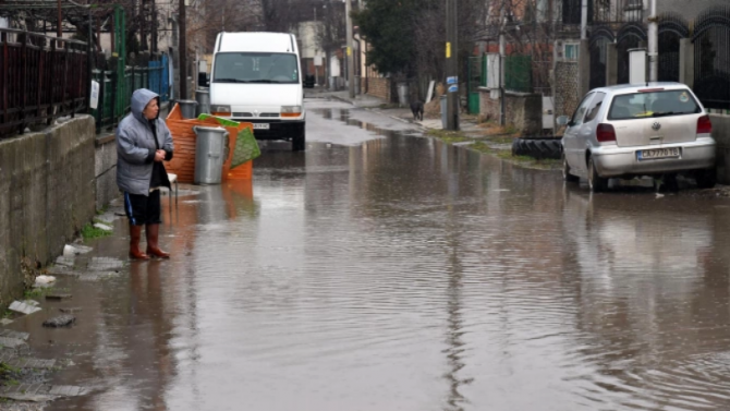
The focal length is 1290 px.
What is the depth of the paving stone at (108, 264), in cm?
1116.4
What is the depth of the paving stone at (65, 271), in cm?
1057.8
